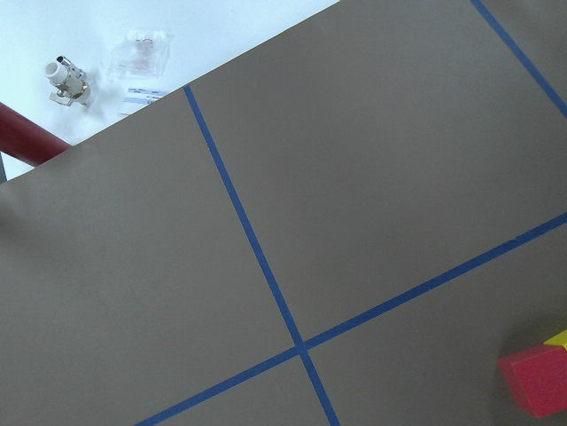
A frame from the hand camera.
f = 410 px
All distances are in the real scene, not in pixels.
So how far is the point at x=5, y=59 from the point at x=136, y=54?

Straight line: 0.297 metres.

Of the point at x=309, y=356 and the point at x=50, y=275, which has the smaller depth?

The point at x=309, y=356 is closest.

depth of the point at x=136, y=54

Looks like 0.756 metres.

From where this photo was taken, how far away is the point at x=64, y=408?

0.516 metres, roughly.

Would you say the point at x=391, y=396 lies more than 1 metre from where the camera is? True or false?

false

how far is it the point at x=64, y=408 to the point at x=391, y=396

Roughly 0.402 metres in a straight line.

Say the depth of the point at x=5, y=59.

Somewhere near 0.822 metres.

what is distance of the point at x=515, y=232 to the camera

The depth is 0.461 metres.

